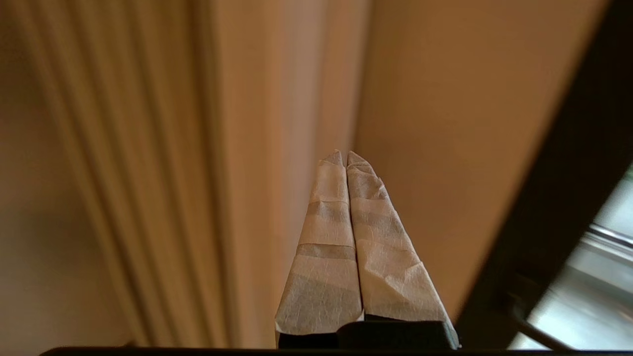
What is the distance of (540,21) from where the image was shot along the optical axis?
0.982 feet

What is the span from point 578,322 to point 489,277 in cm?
140.5

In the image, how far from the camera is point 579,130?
0.367 metres

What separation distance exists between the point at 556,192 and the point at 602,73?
145 millimetres

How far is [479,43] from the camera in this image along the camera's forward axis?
1.088 ft

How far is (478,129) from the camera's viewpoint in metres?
0.365

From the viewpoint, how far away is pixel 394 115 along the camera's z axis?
1.368ft

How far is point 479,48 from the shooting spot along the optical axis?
333 millimetres

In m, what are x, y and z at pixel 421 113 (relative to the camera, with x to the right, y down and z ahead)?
(0.128, -0.091, 0.397)

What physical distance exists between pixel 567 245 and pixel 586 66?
0.228m

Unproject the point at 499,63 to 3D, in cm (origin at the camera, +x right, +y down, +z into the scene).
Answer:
(18.8, -13.0, 32.9)

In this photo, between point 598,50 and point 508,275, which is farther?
point 508,275

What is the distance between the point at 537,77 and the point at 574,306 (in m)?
1.689

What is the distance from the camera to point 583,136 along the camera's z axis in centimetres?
36.7

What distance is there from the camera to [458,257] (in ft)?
1.452

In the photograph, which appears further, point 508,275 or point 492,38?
point 508,275

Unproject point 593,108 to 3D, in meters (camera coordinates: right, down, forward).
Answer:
(0.305, -0.089, 0.352)

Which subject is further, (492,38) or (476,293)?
(476,293)

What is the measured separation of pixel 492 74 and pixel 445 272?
0.273 meters

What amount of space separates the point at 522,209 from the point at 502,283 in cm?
13.0

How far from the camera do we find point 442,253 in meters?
0.453
